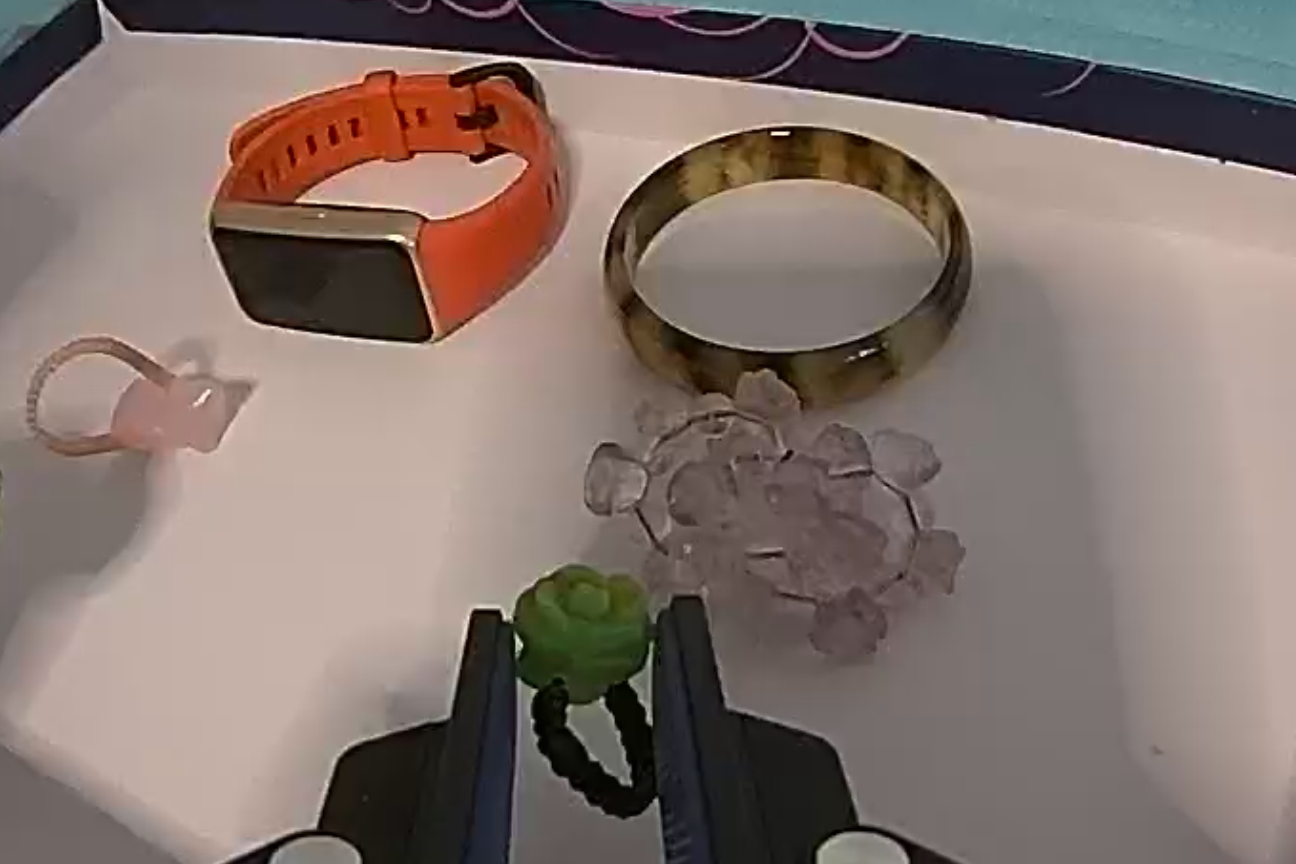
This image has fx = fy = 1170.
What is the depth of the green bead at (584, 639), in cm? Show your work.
Real size ≈ 1.5 cm
Opposite edges: (575, 564), (592, 699)
Apparent size = √((592 - 575)² + (699 - 564)²) = 136 px
Distance = focal length × real size / apparent size = 1170 × 1.5 / 136 = 12.9 cm
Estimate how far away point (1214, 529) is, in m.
0.15
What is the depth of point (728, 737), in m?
0.10
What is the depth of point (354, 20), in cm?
24.7
